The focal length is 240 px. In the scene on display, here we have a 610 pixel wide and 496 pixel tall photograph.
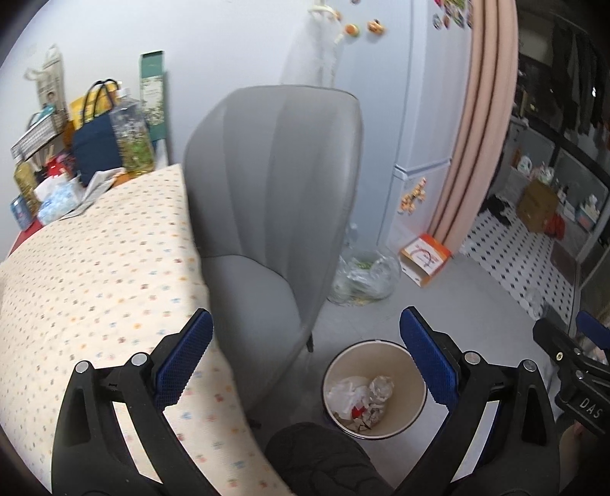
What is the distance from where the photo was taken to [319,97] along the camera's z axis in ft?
1.302

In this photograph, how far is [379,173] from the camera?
2.966 ft

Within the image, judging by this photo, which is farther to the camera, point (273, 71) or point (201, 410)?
point (273, 71)

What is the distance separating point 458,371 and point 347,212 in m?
0.324

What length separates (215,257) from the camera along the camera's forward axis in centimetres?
66.9

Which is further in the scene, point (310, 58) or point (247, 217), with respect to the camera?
point (310, 58)

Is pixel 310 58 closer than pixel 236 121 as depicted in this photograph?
No

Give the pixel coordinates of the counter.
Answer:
[95,267]

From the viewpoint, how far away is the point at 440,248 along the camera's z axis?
118.0cm

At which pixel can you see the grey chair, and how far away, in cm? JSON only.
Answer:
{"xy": [275, 198], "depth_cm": 52.8}

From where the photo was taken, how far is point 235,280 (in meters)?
0.613

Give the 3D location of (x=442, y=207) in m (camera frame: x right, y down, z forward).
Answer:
(0.769, -0.222, 1.146)

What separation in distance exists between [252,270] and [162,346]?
22.66 inches

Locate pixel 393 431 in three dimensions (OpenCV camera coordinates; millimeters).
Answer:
(189, 395, 365)

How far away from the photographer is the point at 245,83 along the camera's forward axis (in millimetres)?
796

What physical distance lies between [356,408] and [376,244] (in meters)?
0.750

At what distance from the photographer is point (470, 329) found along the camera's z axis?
0.918m

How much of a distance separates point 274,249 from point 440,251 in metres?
1.010

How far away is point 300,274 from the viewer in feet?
1.682
